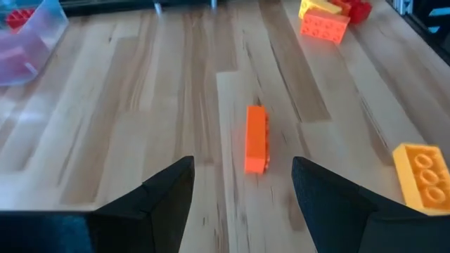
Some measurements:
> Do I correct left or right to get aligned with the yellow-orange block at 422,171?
Right
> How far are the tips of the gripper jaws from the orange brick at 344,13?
Approx. 0.36 m
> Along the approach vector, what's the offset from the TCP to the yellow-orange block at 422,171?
Approx. 0.08 m
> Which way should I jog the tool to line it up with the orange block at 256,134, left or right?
Right
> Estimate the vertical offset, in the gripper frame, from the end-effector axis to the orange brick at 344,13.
0.11 m up
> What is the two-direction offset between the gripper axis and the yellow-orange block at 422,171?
0.17 m right / 0.05 m down
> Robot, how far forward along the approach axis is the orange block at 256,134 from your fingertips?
Approx. 0.11 m
